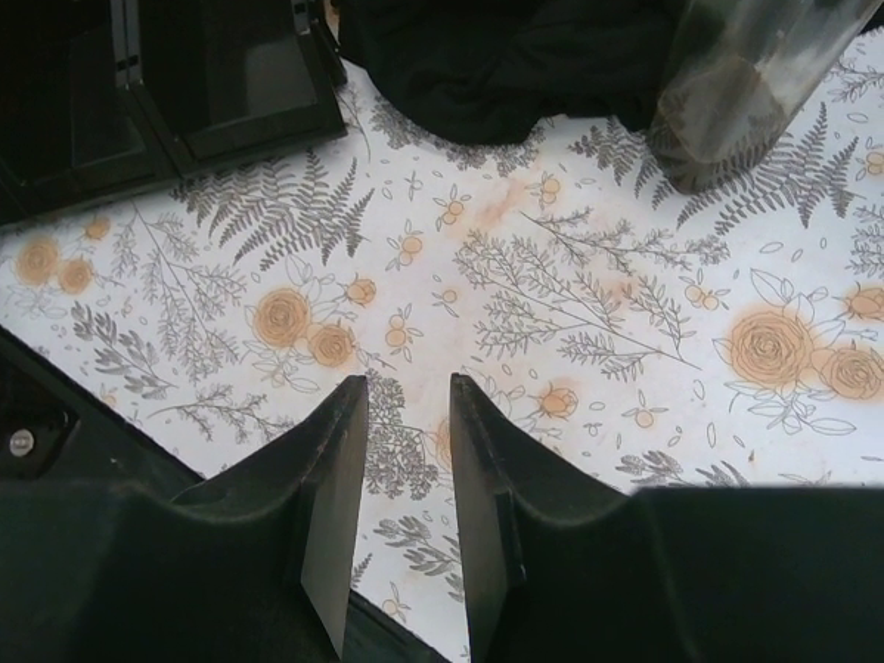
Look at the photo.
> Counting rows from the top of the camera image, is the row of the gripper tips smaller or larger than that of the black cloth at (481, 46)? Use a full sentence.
The row number is larger for the gripper tips.
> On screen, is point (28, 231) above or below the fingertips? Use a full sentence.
In the photo, point (28, 231) is above the fingertips.
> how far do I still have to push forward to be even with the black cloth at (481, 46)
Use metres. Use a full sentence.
Ignoring sideways offset, the black cloth at (481, 46) is ahead of the fingertips along the approach axis by 0.285 metres.
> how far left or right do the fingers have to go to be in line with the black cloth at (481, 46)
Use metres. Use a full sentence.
The lateral move that lines the hand up with the black cloth at (481, 46) is 0.044 metres to the right.
